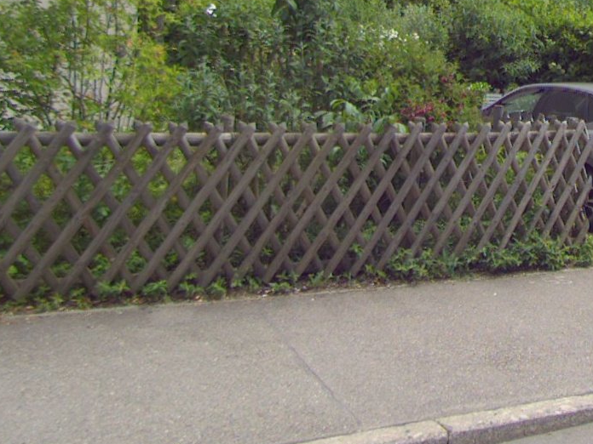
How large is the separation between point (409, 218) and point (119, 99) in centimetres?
228

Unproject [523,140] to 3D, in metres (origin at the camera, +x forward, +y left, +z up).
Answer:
(6.34, -1.76, 0.60)

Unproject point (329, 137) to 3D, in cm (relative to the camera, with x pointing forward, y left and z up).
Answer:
(568, -23, 54)

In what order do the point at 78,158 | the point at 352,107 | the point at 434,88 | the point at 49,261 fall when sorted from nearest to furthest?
the point at 78,158
the point at 49,261
the point at 352,107
the point at 434,88

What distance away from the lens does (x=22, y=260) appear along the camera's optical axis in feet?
17.3

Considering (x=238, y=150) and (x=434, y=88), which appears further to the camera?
(x=434, y=88)

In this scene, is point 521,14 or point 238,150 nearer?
point 238,150

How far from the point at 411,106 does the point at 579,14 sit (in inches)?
389

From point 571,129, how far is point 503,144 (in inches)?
27.9

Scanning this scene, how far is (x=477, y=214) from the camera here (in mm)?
7185

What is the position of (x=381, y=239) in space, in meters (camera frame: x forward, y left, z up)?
(6.09, -0.61, -0.13)

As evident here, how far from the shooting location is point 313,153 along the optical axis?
18.4 feet

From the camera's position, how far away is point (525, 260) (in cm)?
651

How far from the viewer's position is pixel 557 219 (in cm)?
664

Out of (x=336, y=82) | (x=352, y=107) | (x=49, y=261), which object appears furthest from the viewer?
(x=336, y=82)

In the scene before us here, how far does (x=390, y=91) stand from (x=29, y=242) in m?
2.86

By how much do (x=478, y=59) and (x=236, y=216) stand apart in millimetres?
10413

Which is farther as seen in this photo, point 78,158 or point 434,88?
point 434,88

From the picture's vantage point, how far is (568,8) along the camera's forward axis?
1498cm

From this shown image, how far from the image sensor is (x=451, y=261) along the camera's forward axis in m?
6.29

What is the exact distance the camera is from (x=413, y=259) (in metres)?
6.10

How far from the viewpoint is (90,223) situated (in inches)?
233

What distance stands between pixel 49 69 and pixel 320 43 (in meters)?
1.97
